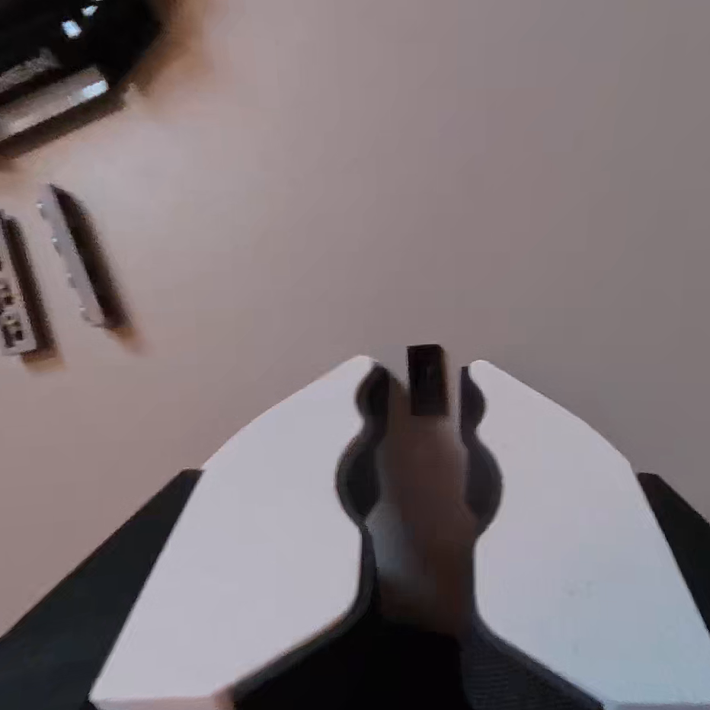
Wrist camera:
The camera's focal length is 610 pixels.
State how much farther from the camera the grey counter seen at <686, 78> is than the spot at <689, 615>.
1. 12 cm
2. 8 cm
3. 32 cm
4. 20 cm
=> 2
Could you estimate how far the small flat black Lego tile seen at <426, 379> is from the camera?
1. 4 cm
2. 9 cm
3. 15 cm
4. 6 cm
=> 3
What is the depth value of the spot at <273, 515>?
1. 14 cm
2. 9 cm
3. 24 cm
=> 2
